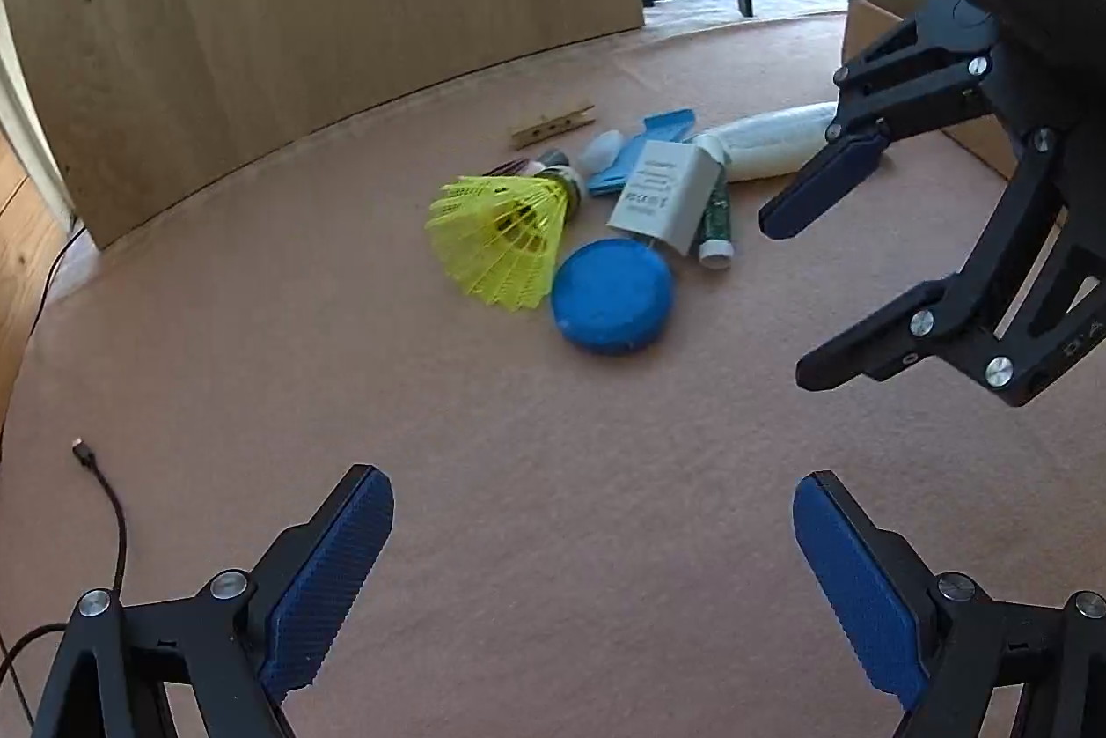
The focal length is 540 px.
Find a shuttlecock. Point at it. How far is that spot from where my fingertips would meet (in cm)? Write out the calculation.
Where the fingertips would meet: at (593, 460), depth ≈ 13.1 cm
Shuttlecock: at (494, 231), depth ≈ 24.1 cm
Ahead = object depth - fingertip depth = 24.1 - 13.1 = 11.0 cm
Right of the fingertips ≈ -4.5 cm
Down from the fingertips ≈ -7.4 cm
Total distance = √(ahead² + right² + down²) = √(11.0² + (-4.5)² + (-7.4)²) = 14.0 cm
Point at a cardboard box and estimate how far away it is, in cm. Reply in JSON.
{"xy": [871, 16], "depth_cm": 31.9}
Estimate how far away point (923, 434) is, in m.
0.174
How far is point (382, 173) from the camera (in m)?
0.323
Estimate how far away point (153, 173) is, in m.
0.329
